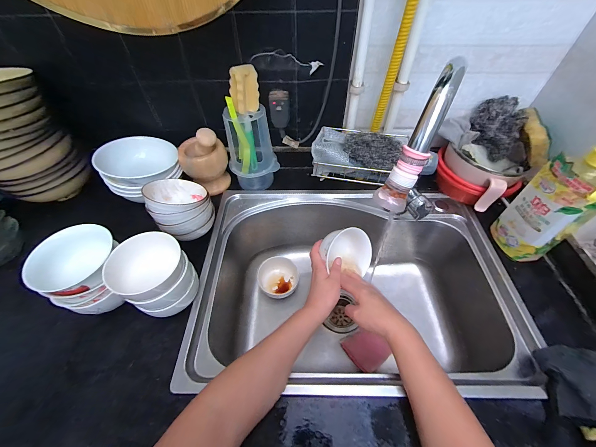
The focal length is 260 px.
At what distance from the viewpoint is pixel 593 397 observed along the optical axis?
0.342 meters

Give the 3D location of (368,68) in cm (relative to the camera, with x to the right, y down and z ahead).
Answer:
(13.8, -30.5, 50.9)

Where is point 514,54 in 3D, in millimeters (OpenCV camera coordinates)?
(425, -332, 507)

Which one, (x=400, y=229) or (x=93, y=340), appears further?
(x=400, y=229)

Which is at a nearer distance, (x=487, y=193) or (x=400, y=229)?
(x=487, y=193)

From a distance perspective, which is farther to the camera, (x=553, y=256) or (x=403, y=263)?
(x=403, y=263)

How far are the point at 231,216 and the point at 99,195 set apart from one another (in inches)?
13.62

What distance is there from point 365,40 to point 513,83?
0.343m

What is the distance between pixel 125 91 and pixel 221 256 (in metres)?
0.416

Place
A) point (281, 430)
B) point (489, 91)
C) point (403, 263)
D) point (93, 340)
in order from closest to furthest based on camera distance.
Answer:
1. point (281, 430)
2. point (93, 340)
3. point (489, 91)
4. point (403, 263)

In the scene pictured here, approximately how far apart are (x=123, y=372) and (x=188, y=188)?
1.104 feet

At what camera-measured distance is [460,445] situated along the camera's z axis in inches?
11.53

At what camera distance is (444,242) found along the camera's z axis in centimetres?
58.1

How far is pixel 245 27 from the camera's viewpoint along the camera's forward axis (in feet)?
1.542

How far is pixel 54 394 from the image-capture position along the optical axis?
0.401m

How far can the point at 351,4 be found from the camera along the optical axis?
0.444m

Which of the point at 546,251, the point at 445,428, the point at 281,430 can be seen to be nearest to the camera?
the point at 445,428

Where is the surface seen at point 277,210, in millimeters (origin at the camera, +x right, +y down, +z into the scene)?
(-52, -31, 643)

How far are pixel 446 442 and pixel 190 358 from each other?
360 mm

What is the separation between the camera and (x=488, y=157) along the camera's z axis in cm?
58.1

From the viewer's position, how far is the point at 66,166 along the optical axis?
0.550 metres

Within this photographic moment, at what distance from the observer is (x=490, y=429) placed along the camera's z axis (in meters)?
0.348

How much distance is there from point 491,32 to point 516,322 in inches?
20.46
